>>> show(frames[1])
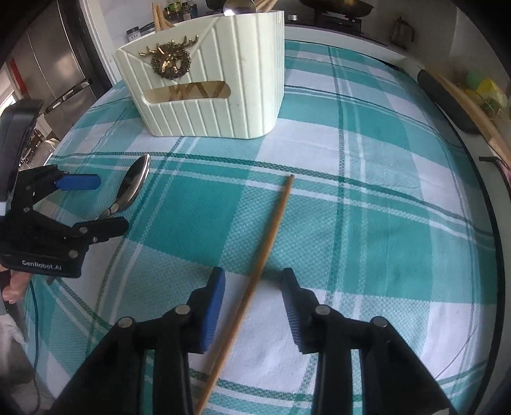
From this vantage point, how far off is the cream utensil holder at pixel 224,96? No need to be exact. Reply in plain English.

About 14 cm from the camera.

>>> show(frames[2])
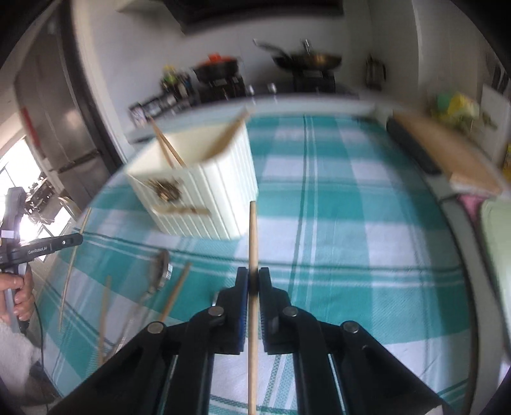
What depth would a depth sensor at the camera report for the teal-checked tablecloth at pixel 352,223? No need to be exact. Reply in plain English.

Roughly 26 cm.

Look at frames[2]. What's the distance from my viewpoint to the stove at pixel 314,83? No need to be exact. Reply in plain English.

Approximately 63 cm.

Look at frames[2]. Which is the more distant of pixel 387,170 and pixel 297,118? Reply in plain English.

Pixel 297,118.

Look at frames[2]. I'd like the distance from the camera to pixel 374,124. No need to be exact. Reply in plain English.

Pixel 374,124 sits about 49 cm away.

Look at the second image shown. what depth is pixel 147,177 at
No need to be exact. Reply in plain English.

It's roughly 21 cm from the lens.

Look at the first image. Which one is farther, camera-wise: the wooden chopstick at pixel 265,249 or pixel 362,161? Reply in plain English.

My answer is pixel 362,161.

